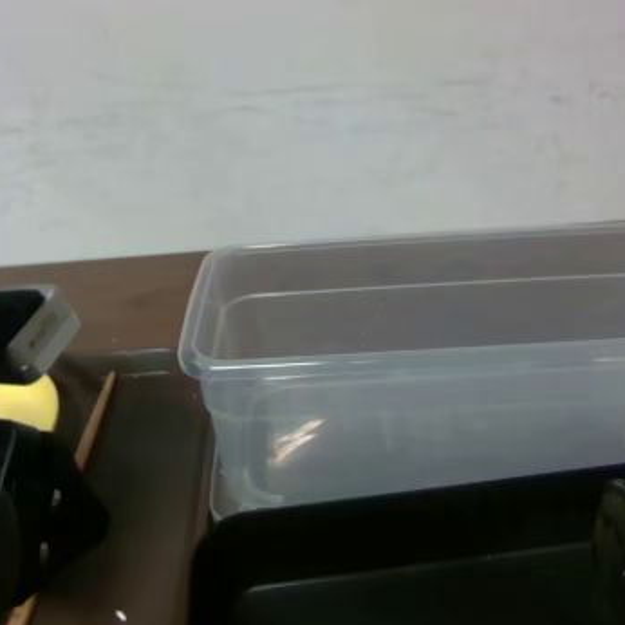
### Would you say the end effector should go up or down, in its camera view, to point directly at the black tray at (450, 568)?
down

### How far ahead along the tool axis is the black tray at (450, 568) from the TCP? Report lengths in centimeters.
12.7 centimeters

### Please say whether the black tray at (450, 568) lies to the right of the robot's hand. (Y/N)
Y

